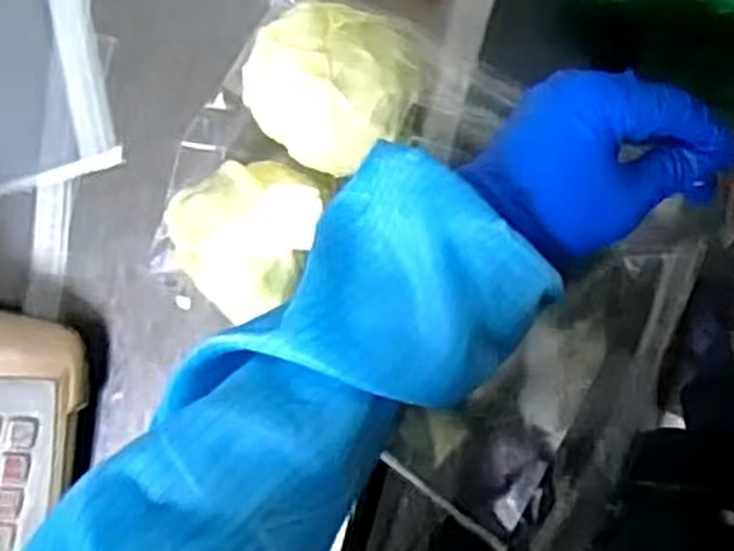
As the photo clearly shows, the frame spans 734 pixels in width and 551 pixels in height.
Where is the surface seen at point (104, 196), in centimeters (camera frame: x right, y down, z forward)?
(-16.1, -5.3, 60.5)

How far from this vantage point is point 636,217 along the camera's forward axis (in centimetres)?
36.0

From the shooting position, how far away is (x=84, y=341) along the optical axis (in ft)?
2.010

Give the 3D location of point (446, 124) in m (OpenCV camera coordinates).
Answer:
(0.048, -0.086, 0.506)

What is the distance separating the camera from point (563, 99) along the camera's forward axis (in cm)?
35.8

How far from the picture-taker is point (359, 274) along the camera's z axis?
1.179 feet

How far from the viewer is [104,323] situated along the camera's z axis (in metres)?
0.610

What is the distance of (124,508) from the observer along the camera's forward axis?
333 millimetres

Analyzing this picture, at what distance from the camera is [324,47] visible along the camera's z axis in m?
0.461

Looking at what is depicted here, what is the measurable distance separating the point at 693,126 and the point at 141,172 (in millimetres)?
360

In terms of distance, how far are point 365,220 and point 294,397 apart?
0.075 meters

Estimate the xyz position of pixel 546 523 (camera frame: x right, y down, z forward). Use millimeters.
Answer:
(82, 108, 405)

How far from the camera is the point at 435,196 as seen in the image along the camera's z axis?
34.7cm

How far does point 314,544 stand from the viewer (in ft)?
1.188

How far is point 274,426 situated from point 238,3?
0.336 m
